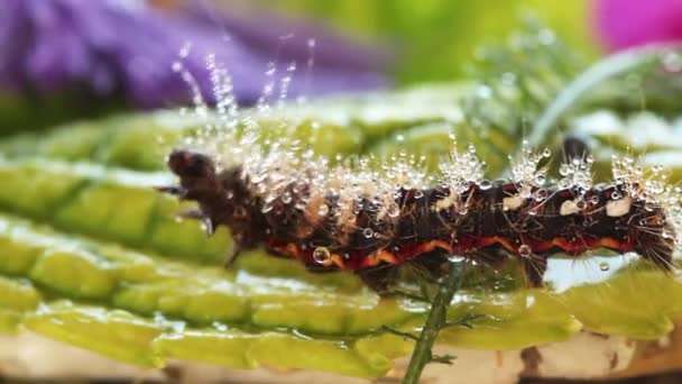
Measure how far the caterpillar body segment located at <433, 217> and the green plant stem located at <595, 81> are from each other. Tell me briefly. Answer: Straight line: 2.2 centimeters.
How far does the caterpillar body segment lie from the point of view of this shot? Tell me briefly. Answer: Maybe 7.3 centimeters.
camera to the green plant stem located at <595, 81> distance pls
Tell me briefly. Answer: Estimated at 8.9 centimeters.
Find the distance between the spot at pixel <331, 220> and the camera. Tell me briefly. Answer: Roughly 7.5 centimeters.
So how far is the spot at pixel <247, 202> from the spot at pixel <159, 216>? Tell me briefly. Answer: Just about 1.2 centimeters.
